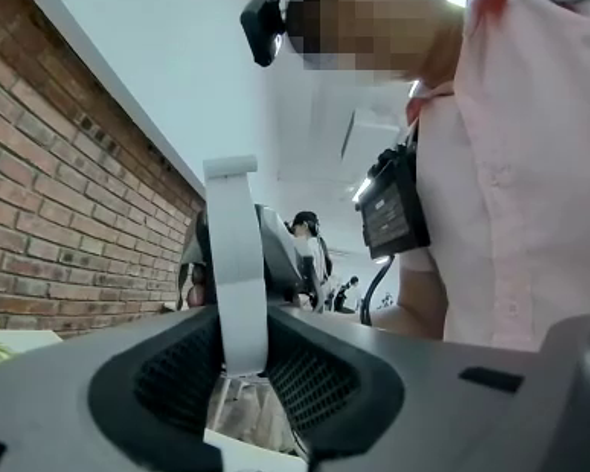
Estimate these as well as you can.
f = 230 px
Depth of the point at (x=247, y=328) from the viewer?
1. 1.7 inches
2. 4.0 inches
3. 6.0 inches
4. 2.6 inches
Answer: 2. 4.0 inches
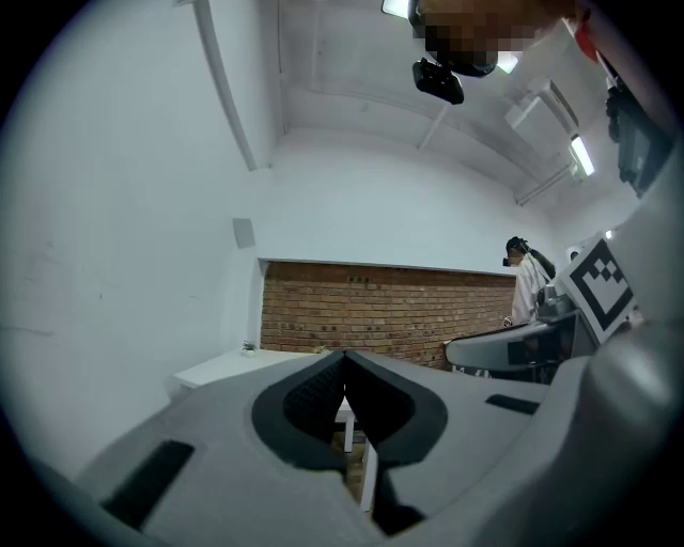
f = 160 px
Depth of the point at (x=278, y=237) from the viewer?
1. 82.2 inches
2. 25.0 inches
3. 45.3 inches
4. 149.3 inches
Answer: 3. 45.3 inches
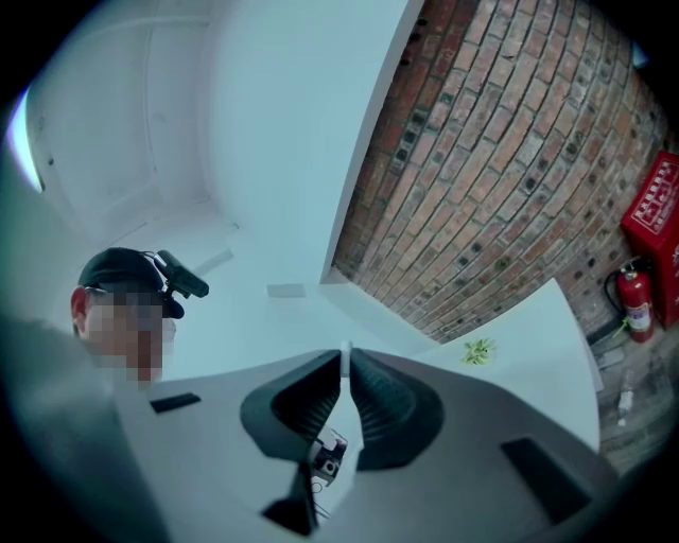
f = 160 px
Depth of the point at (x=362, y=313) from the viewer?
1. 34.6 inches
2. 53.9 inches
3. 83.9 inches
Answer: 1. 34.6 inches
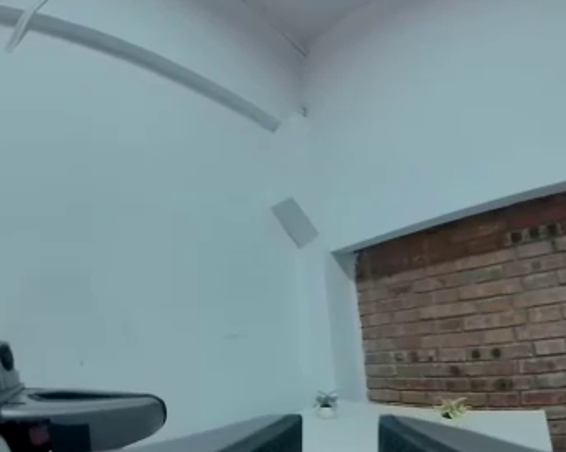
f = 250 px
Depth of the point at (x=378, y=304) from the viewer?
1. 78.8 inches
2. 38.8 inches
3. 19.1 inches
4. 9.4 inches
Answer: 2. 38.8 inches
